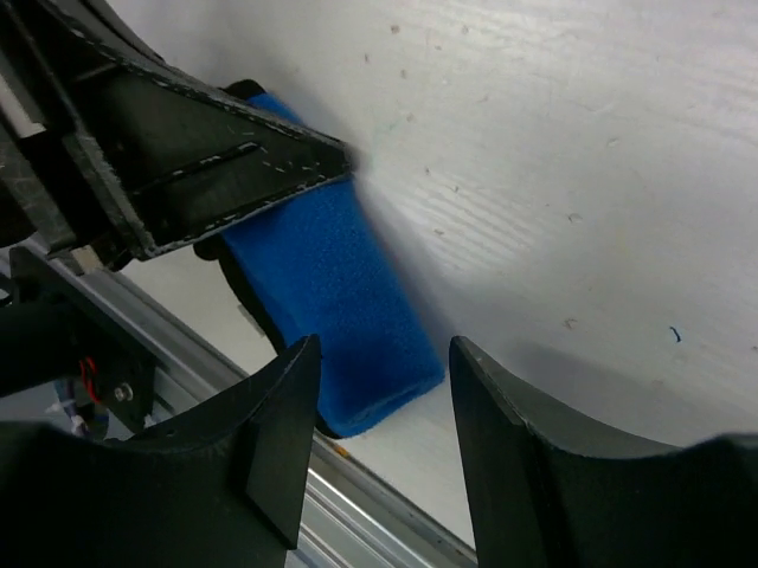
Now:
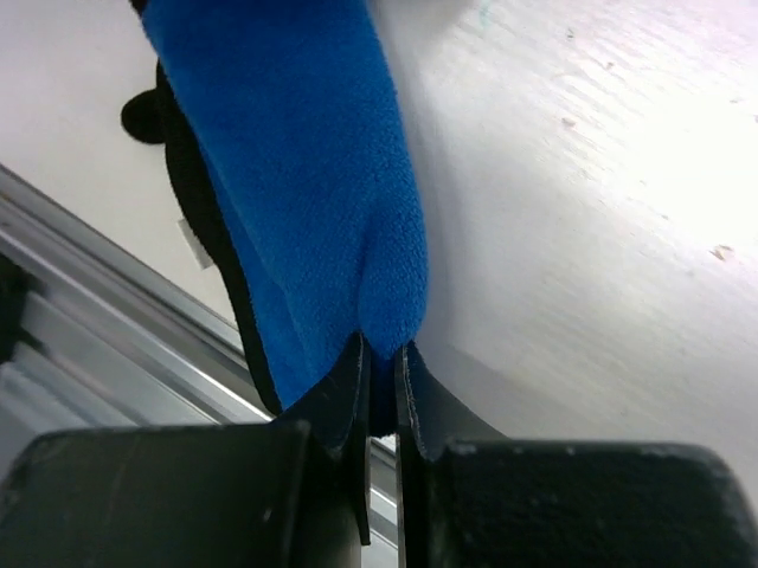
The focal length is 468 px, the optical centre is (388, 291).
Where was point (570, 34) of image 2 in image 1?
[427, 170]
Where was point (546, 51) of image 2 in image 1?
[414, 183]
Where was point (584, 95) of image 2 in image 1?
[444, 211]
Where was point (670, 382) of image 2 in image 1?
hidden
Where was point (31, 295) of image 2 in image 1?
[157, 369]
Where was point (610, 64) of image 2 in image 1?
[457, 188]
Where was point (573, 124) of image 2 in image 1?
[442, 233]
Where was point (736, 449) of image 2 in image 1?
hidden
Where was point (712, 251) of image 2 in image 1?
[563, 323]
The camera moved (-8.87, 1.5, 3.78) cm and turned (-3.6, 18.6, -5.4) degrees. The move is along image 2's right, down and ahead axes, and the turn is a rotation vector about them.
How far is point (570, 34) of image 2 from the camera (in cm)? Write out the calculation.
In image 1: (427, 170)
Lens distortion: small
Without the rotation = (427, 170) rotated by (3.6, -18.6, 5.4) degrees = (286, 132)
Disparity in x = 286 - 570 = -284 px
Pixels from centre = 286 - 388 = -102 px
Depth = (focal length * move right - pixels from centre * move ahead) / disparity = (468 * (-8.87) - (-102) * 3.78) / (-284) = (-4151.16 - (-385.56)) / (-284) = -3765.6 / (-284) = 13.3 cm
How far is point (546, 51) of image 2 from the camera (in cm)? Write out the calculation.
In image 1: (414, 183)
Lens distortion: small
Without the rotation = (414, 183) rotated by (3.6, -18.6, 5.4) degrees = (270, 143)
Disparity in x = 270 - 546 = -276 px
Pixels from centre = 270 - 388 = -118 px
Depth = (focal length * move right - pixels from centre * move ahead) / disparity = (468 * (-8.87) - (-118) * 3.78) / (-276) = (-4151.16 - (-446.04)) / (-276) = -3705.12 / (-276) = 13.4 cm
